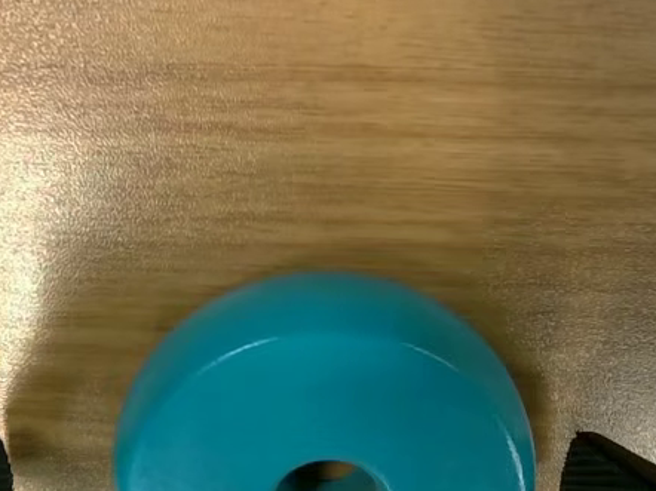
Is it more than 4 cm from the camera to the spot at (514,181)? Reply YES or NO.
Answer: YES
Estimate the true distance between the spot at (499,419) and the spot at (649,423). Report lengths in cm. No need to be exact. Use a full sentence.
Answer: The distance of the spot at (499,419) from the spot at (649,423) is about 4 cm.
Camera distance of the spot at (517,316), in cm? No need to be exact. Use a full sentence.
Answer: From the viewpoint of this photo, the spot at (517,316) is 10 cm away.
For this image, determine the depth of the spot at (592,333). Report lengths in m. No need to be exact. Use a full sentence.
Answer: Seen from the camera, the spot at (592,333) lies at a depth of 0.10 m.
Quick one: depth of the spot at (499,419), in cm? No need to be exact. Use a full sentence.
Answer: Relative to the camera, the spot at (499,419) sits at a depth of 8 cm.
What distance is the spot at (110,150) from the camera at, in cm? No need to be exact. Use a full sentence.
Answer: The camera sees the spot at (110,150) at a depth of 8 cm.
